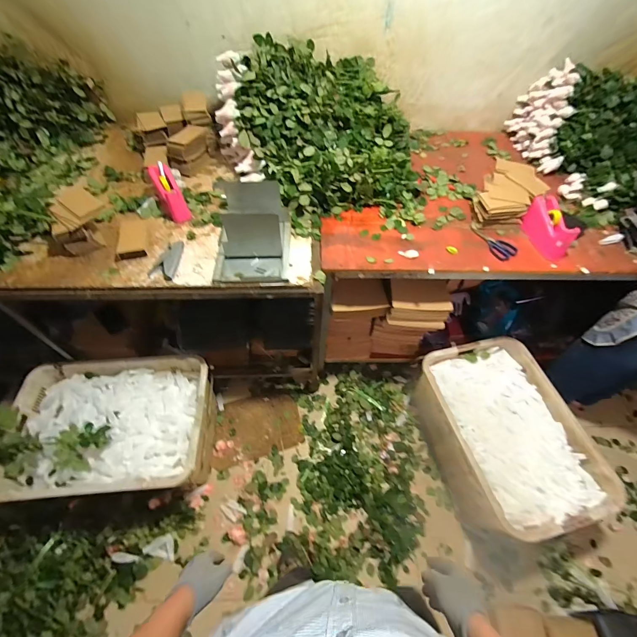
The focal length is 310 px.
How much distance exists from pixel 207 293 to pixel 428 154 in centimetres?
116.0

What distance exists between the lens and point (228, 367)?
4.650 feet

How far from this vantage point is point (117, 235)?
1.010 m

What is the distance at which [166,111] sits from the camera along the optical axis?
4.172 ft

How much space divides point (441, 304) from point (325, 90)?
917 mm

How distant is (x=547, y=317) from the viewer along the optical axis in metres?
1.434

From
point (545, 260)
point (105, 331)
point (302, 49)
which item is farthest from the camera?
point (105, 331)

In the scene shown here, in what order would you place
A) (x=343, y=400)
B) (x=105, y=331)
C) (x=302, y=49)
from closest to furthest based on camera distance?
1. (x=302, y=49)
2. (x=105, y=331)
3. (x=343, y=400)

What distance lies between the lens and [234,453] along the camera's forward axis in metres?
1.385

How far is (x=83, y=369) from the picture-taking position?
4.071 feet

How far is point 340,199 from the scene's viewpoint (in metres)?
1.127

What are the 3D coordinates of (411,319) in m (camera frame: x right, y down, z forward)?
(0.348, 0.005, 1.160)

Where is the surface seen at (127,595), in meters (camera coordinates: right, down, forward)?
(-0.670, 0.973, 1.095)

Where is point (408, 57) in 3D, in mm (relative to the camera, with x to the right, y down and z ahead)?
(377, -1096, 1309)

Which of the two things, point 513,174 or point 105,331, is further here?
point 105,331

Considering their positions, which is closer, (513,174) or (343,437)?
(513,174)

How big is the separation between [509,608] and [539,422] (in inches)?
25.26

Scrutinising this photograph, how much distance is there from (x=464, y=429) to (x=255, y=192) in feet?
3.812

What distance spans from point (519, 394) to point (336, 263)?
0.987 metres

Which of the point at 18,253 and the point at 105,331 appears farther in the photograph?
the point at 105,331

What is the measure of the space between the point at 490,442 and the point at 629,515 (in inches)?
31.69

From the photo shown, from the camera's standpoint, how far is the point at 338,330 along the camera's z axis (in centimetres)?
130.6

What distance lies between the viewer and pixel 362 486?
4.311 feet
